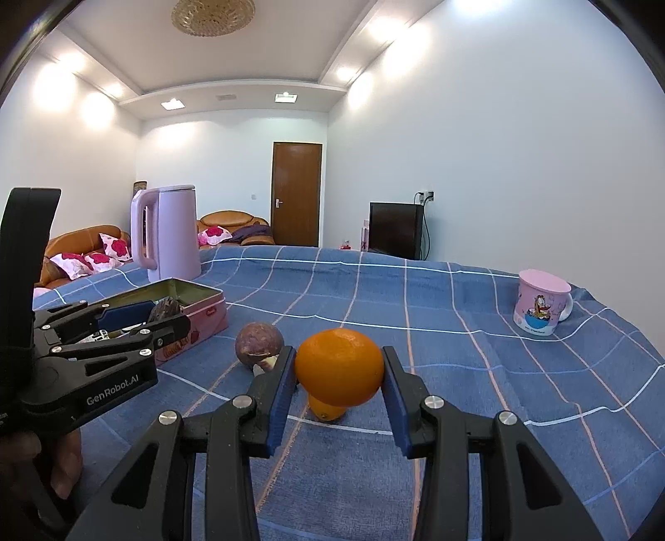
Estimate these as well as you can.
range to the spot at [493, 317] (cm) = 37.2
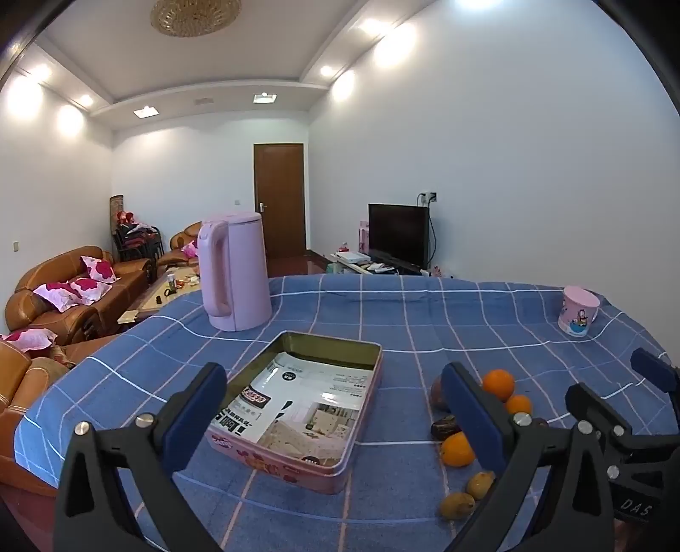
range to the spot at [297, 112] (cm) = 383.5
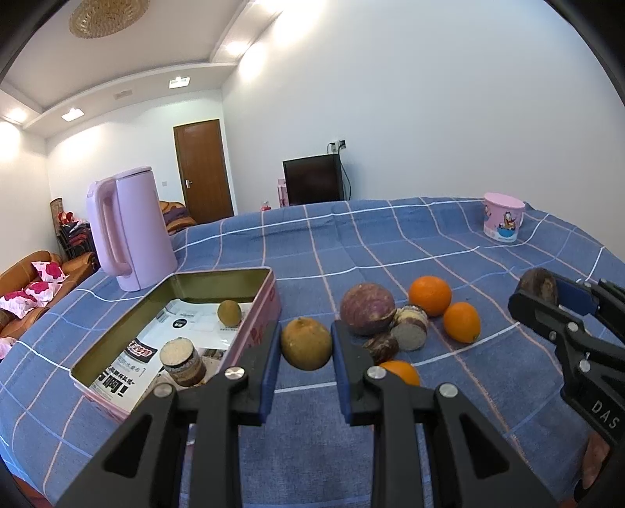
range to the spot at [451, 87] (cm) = 78.5
